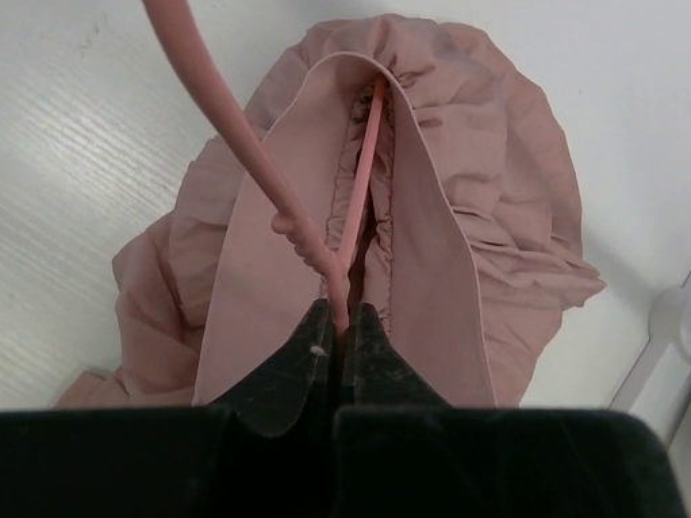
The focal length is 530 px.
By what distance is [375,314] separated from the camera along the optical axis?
13.2 centimetres

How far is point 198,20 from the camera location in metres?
0.289

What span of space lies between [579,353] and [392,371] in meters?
0.327

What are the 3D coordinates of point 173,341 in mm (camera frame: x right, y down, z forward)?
(-84, 40, 263)

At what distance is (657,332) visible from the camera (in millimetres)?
389

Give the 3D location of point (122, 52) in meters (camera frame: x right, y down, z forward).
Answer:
(-0.116, -0.108, 0.277)

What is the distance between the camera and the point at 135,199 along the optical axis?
0.280 meters

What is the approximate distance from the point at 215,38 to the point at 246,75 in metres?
0.025

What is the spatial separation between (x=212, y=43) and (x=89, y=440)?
0.295 meters

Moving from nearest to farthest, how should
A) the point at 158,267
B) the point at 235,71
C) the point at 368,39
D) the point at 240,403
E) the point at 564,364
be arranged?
1. the point at 240,403
2. the point at 368,39
3. the point at 158,267
4. the point at 235,71
5. the point at 564,364

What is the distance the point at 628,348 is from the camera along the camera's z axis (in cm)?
38.9

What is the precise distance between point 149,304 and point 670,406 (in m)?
0.375

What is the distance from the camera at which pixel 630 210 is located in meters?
0.390

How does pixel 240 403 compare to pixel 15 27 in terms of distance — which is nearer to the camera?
pixel 240 403

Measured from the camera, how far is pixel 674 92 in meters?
0.405

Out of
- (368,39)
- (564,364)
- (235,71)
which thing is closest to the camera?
(368,39)

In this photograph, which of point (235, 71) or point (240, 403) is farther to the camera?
point (235, 71)

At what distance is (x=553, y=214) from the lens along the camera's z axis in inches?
12.15

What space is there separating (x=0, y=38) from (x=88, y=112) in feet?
0.165

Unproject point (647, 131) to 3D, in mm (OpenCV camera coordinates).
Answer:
(233, -98, 395)

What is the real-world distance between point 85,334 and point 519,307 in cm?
22.7

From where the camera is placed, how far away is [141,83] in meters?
0.280

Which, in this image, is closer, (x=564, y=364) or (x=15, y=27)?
(x=15, y=27)
